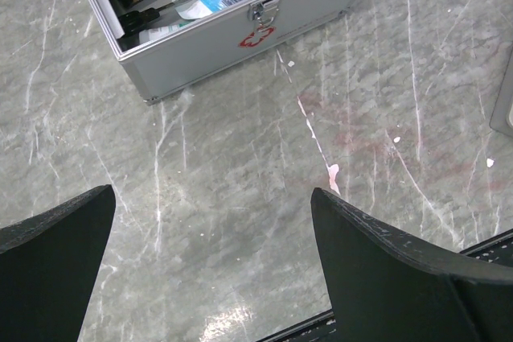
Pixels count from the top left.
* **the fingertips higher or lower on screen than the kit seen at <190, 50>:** lower
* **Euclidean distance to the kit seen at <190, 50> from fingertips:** 184 millimeters
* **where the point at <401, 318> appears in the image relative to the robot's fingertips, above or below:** below
